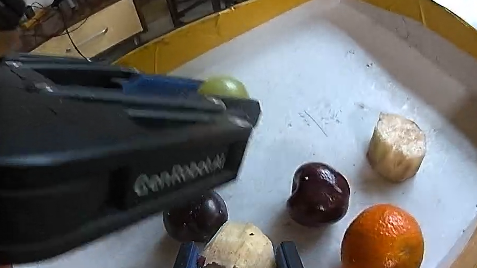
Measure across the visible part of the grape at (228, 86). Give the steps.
Actual span ≈ 2.3 cm
Edges: (201, 85), (246, 88)
Apparent span = √((246 - 201)² + (88 - 85)²) = 45 px
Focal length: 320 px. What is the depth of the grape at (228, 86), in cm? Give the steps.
Distance from the camera = focal length × actual span / apparent span = 320 × 2.3 / 45 = 16.4 cm
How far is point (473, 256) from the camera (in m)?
0.10
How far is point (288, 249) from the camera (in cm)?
11.0
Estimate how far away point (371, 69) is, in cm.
19.3
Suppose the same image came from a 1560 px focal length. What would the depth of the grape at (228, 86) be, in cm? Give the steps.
Distance from the camera = focal length × actual span / apparent span = 1560 × 2.3 / 45 = 79.7 cm
